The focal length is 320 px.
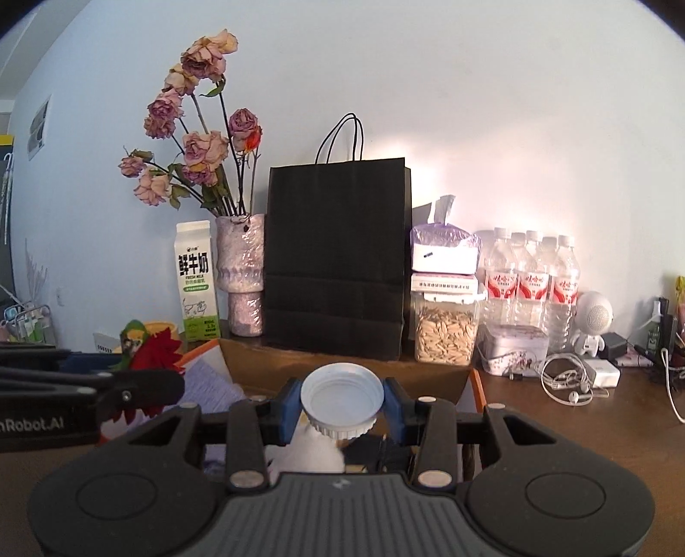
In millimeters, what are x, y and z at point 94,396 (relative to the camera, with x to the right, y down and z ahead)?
(-80, 35, 75)

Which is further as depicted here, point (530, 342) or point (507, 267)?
point (507, 267)

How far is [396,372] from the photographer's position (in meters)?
0.34

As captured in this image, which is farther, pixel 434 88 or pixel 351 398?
pixel 434 88

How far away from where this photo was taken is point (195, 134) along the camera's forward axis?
45.8 centimetres

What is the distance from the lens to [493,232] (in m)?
0.54

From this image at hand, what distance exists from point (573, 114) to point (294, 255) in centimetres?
61.8

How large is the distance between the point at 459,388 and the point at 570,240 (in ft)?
1.22

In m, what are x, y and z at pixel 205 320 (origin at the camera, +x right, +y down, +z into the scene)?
(-0.269, 0.079, 0.583)

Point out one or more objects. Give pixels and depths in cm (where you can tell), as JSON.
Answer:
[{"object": "white ribbed lid", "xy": [342, 397], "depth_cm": 12.4}, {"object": "worktop", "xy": [557, 425]}, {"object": "milk carton", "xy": [196, 279], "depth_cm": 56.7}]

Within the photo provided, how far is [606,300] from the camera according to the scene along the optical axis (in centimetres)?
43.6

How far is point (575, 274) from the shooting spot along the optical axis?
0.46 meters

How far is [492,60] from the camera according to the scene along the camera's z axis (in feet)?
1.56

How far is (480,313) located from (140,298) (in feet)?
3.13

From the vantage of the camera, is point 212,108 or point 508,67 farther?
point 212,108

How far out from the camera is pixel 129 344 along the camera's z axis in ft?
1.23

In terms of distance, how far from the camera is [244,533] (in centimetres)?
3.7

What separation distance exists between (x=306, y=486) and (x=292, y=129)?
687mm
